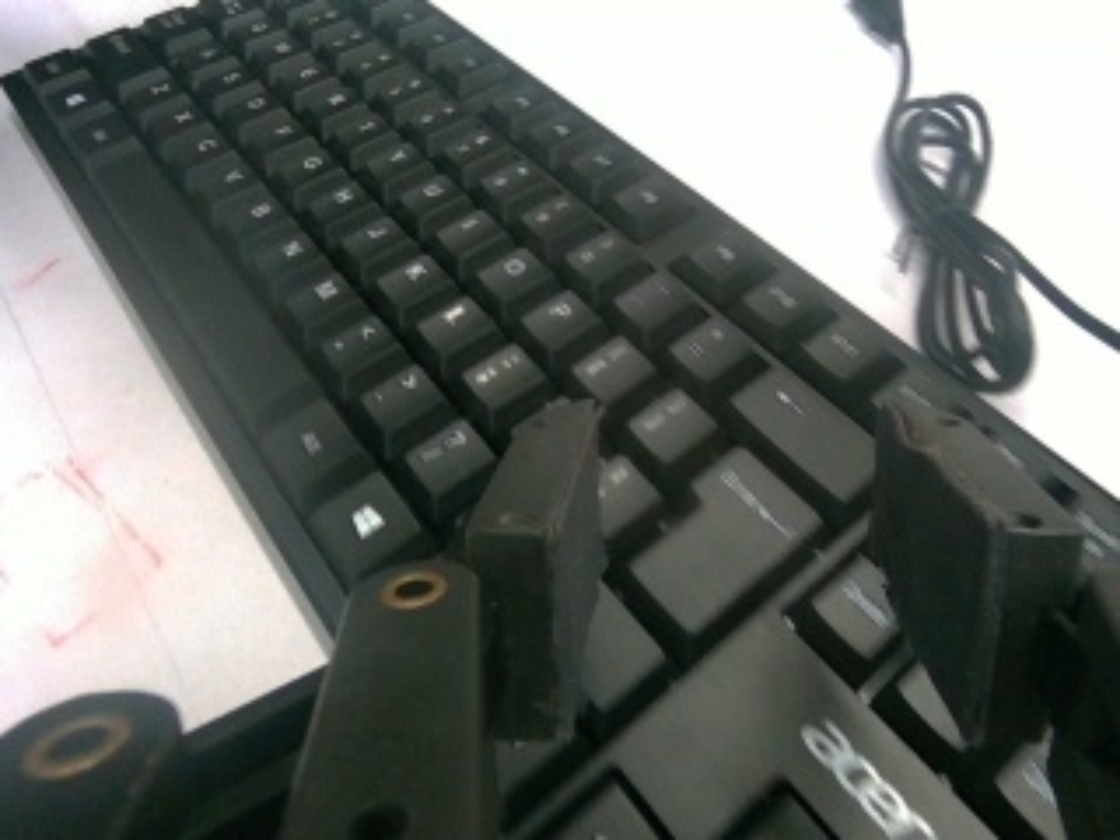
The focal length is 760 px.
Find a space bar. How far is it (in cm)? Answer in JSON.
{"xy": [253, 362], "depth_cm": 16.8}
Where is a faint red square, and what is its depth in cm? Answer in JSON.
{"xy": [57, 551], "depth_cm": 16.1}
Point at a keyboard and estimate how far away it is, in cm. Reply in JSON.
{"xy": [411, 260], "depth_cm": 18.4}
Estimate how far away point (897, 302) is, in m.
0.204
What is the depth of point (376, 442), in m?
0.156
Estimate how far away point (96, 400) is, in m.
0.184
